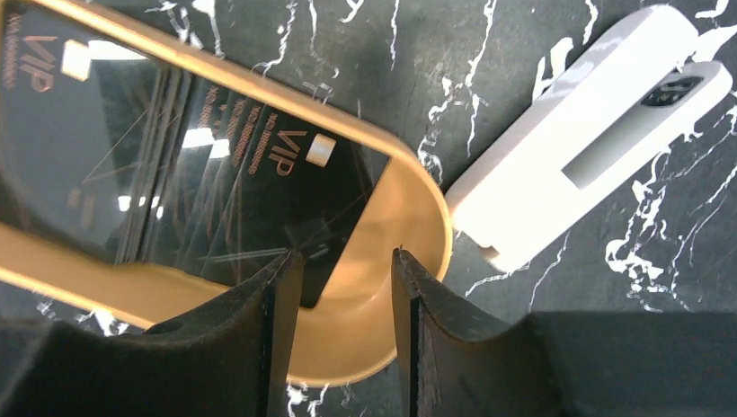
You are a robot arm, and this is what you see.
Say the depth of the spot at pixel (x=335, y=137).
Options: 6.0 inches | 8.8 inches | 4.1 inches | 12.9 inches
6.0 inches
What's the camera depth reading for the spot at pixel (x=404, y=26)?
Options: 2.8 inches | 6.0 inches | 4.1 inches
6.0 inches
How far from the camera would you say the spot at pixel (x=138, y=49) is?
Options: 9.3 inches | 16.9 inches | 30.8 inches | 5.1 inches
5.1 inches
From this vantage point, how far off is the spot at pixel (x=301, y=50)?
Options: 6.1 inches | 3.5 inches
6.1 inches
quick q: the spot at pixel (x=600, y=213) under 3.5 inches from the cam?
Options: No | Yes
No
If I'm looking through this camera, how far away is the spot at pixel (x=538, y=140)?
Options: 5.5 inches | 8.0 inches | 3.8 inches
5.5 inches
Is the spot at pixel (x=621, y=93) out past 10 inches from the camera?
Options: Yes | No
No
